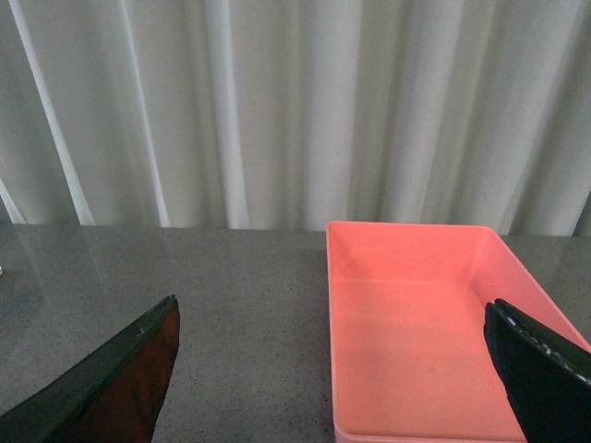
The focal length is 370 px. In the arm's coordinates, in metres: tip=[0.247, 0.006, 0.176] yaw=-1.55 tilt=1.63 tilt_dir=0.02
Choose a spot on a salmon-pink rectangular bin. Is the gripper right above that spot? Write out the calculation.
Salmon-pink rectangular bin: pixel (416, 378)
Spot straight below the gripper: below the picture
Gap right in the picture ~ 0.128 m
Gap up in the picture ~ 0.227 m
Picture right, in the arm's axes = (cos(yaw), sin(yaw)) = (cos(-1.55), sin(-1.55)) = (0.021, -1.000)
Picture up, in the arm's axes = (-sin(yaw), cos(yaw)) = (1.000, 0.021)
Move = gap right * picture right + gap up * picture up = 0.128 * (0.021, -1.000) + 0.227 * (1.000, 0.021) = (0.230, -0.123) m
Goal = tip + move = (0.247, 0.006) + (0.230, -0.123) = (0.477, -0.117) m
Distance to move = sqrt(0.230**2 + (-0.123)**2) = 0.261 m
Lined up (within 0.02 m)? 0.261 >= 0.02, so no
